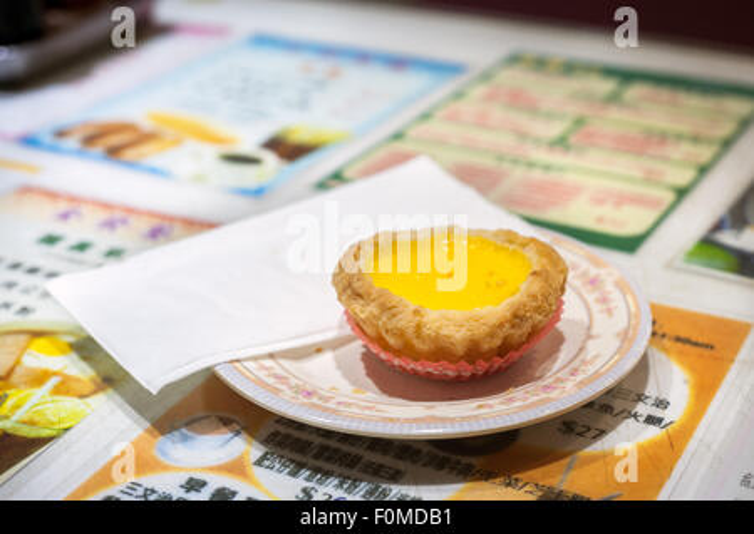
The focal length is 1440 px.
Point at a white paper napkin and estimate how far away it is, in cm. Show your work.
Location: (258, 275)
Endpoints: (94, 335), (473, 191)
Size in the image = √((473 − 94)² + (335 − 191)²) = 405 px
True size ≈ 14.6 cm
Distance from the camera = focal length × true size / size in the image = 1440 × 14.6 / 405 = 51.9 cm
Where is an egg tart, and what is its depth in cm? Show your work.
Location: (451, 298)
Endpoints: (339, 298), (562, 297)
Size in the image = √((562 − 339)² + (298 − 297)²) = 223 px
True size ≈ 7.3 cm
Distance from the camera = focal length × true size / size in the image = 1440 × 7.3 / 223 = 47.1 cm
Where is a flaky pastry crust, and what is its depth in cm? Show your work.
Location: (454, 323)
Endpoints: (351, 315), (560, 298)
Size in the image = √((560 − 351)² + (315 − 298)²) = 210 px
True size ≈ 6.7 cm
Distance from the camera = focal length × true size / size in the image = 1440 × 6.7 / 210 = 45.9 cm
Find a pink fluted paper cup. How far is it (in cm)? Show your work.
Location: (454, 367)
Endpoints: (377, 357), (552, 330)
Size in the image = √((552 − 377)² + (357 − 330)²) = 177 px
True size ≈ 5.7 cm
Distance from the camera = focal length × true size / size in the image = 1440 × 5.7 / 177 = 46.4 cm
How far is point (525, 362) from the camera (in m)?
0.48
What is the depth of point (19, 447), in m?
0.47
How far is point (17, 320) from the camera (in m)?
0.55
